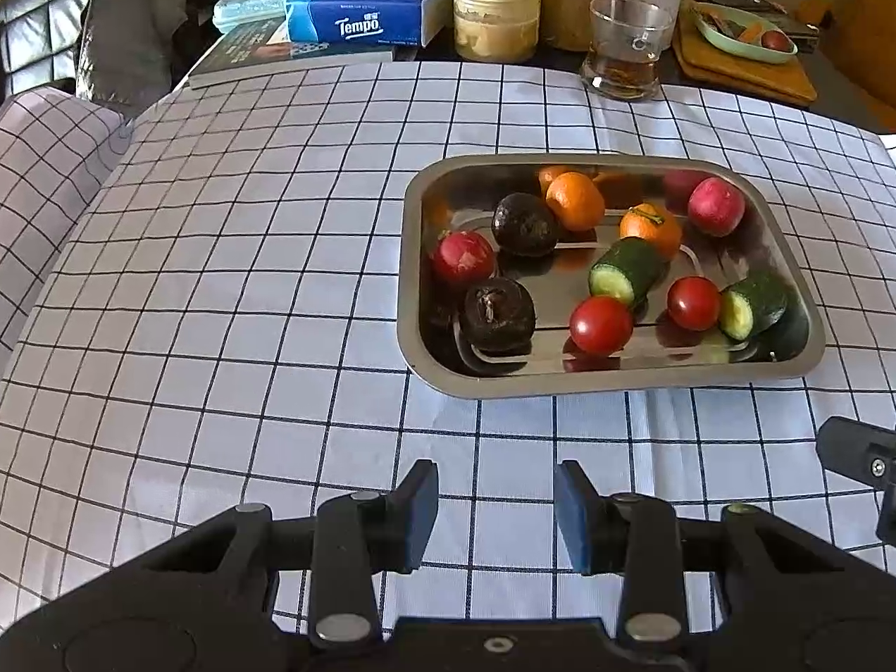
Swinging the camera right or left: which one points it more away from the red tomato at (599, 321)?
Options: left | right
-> left
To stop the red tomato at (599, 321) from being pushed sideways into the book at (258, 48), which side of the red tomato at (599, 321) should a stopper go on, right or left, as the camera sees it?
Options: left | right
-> left
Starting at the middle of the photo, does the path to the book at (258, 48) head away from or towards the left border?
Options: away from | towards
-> towards
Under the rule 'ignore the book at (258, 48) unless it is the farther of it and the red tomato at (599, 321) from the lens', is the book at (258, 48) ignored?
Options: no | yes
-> no
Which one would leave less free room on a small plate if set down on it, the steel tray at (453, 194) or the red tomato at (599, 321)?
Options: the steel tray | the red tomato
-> the steel tray
